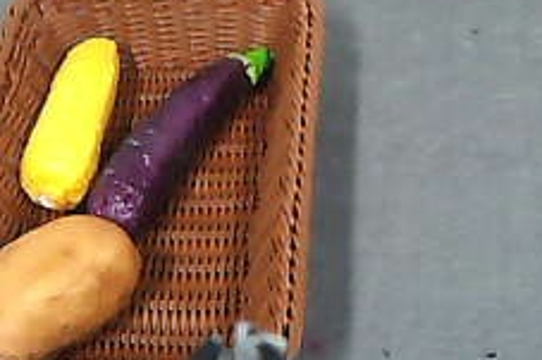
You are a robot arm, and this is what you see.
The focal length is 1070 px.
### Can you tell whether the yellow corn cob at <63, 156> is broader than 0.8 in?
yes

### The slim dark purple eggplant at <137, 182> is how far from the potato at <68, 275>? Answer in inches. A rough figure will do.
approximately 3 in

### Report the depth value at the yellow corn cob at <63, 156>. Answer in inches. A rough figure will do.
approximately 23 in

